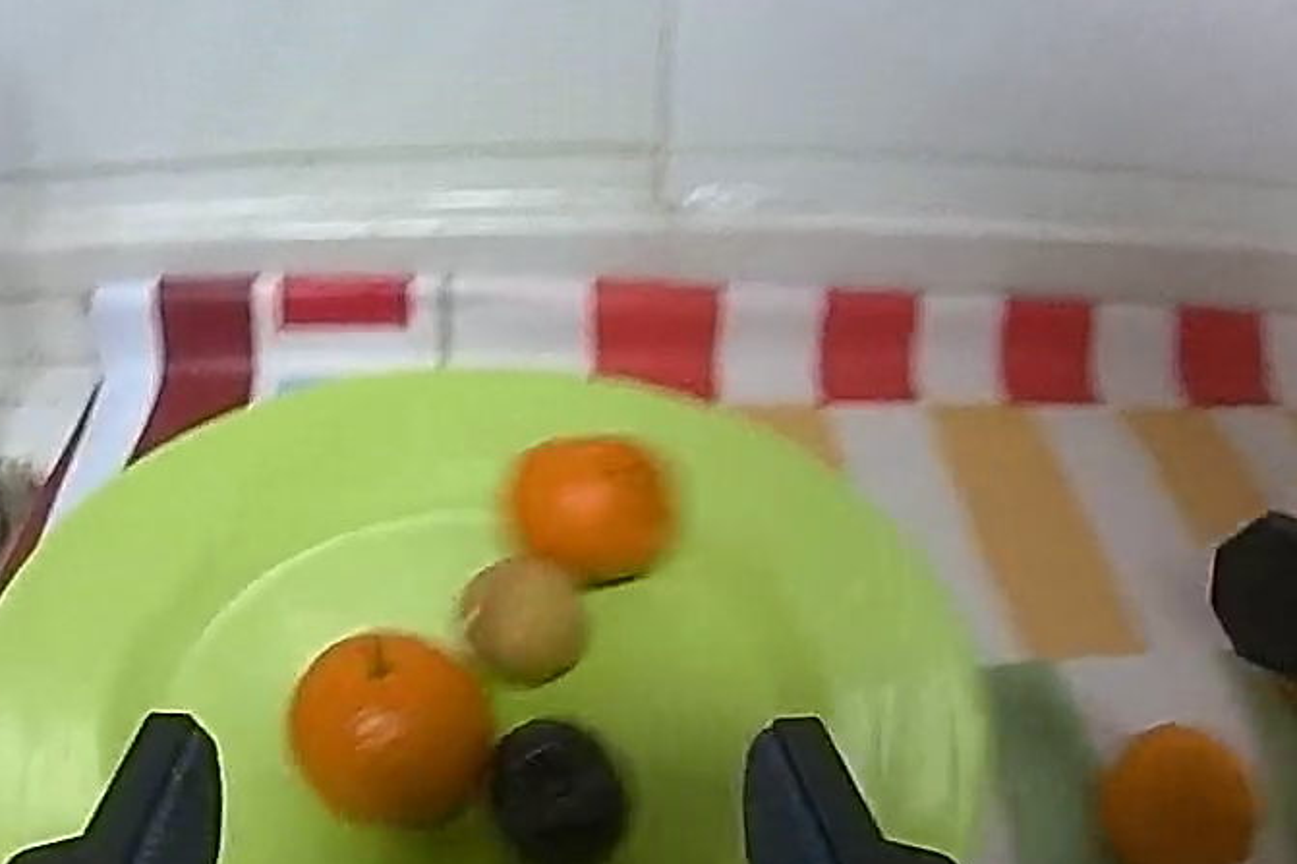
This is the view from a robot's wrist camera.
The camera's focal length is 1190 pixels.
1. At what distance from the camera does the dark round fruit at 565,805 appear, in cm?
About 20.8 centimeters.
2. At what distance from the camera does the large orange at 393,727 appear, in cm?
About 21.7 centimeters.
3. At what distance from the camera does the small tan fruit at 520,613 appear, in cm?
About 25.1 centimeters.
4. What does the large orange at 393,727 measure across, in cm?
About 3.9 centimeters.
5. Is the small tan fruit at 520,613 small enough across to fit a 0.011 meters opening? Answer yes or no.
No.
